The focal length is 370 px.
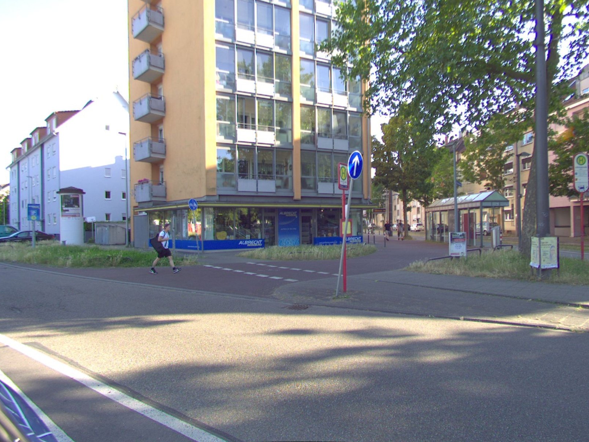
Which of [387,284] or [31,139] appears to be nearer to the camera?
[387,284]

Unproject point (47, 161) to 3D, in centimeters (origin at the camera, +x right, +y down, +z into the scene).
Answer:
(-3140, -731, 4770)

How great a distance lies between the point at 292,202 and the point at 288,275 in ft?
33.8

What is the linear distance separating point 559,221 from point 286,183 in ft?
105

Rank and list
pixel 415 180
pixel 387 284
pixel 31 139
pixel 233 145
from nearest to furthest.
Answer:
pixel 387 284 < pixel 233 145 < pixel 415 180 < pixel 31 139

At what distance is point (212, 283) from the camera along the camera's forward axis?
1084cm

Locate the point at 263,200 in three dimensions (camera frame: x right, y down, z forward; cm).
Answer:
(-180, -114, 2139)

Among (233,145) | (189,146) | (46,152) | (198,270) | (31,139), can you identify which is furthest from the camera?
(31,139)

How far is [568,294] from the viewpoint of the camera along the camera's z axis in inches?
313

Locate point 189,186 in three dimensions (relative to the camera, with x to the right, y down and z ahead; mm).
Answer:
(-6237, -2010, 22150)

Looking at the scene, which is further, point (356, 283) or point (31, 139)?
point (31, 139)

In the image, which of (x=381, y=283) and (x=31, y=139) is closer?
(x=381, y=283)

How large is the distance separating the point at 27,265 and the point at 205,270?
9.47 m

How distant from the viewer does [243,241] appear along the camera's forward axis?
21.7 m

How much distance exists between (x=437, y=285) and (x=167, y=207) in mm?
16994

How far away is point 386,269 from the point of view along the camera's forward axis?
13239 mm

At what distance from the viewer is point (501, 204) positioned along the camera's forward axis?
65.6ft

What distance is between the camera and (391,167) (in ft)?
101

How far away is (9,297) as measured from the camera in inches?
350

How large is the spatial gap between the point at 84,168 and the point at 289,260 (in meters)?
38.3

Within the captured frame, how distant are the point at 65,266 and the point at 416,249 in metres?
17.4

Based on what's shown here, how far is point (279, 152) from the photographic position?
2283 cm

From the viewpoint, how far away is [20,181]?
6137cm
